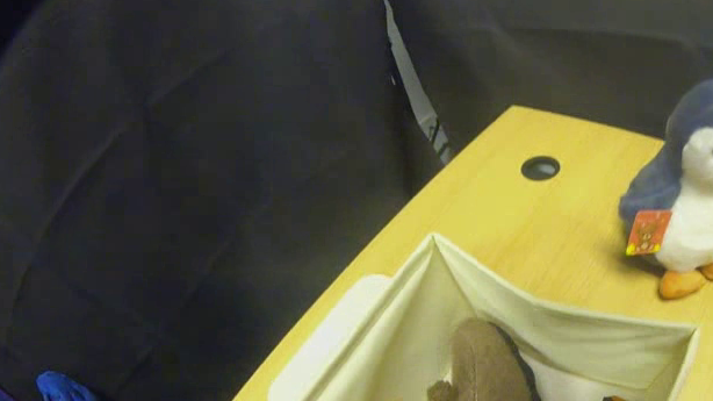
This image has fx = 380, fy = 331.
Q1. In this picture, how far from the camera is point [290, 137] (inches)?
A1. The depth is 31 in.

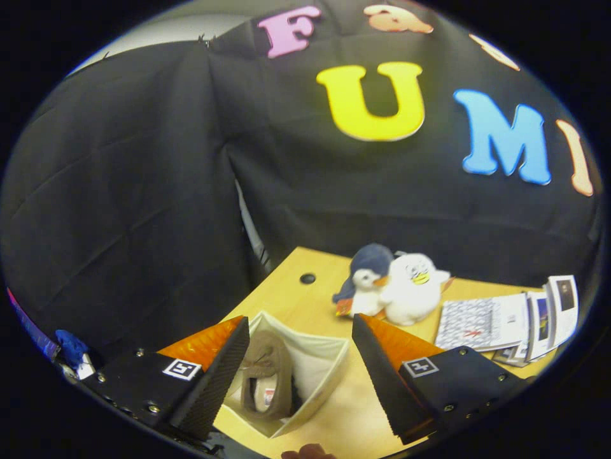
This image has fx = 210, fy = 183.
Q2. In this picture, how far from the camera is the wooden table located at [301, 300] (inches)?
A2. The depth is 23 in.

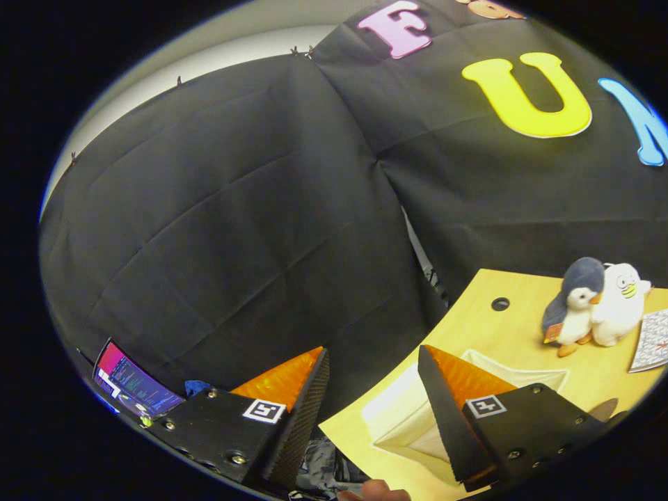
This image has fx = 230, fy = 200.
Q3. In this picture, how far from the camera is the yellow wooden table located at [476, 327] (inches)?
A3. The depth is 19 in.

